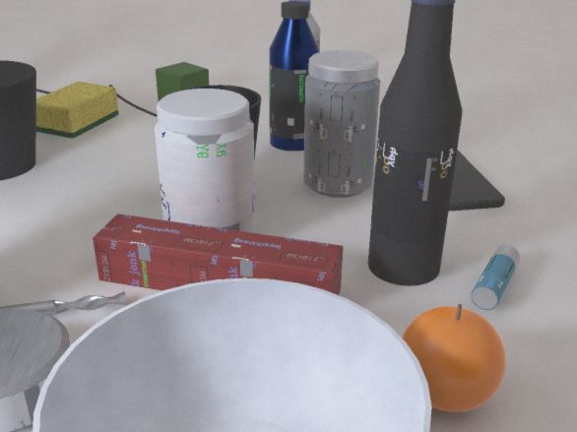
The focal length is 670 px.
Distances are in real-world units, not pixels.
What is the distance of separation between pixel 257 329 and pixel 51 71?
29.74 inches

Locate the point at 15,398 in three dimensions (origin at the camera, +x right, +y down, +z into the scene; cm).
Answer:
(-15.4, 10.3, 38.0)

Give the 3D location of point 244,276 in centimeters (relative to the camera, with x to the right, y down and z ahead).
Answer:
(-3.2, 4.4, 49.2)

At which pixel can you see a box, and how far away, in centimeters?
(208, 255), 49.2 centimeters

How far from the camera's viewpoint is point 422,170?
0.480 m

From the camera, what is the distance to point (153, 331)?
403 millimetres

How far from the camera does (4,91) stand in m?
0.643

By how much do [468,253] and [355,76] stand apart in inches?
7.38

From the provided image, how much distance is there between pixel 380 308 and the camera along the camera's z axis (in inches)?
19.77

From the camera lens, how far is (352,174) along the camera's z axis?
2.127 feet

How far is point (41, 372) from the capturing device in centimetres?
39.0

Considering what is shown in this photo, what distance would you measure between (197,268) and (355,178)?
216 mm

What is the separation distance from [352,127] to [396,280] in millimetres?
167

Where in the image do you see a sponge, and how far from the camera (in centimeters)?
(76, 109), 78.6 centimeters

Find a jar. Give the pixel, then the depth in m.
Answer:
(206, 158), 0.509 m

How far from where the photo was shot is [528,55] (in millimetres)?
1150

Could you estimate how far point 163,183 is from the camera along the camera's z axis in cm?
53.7
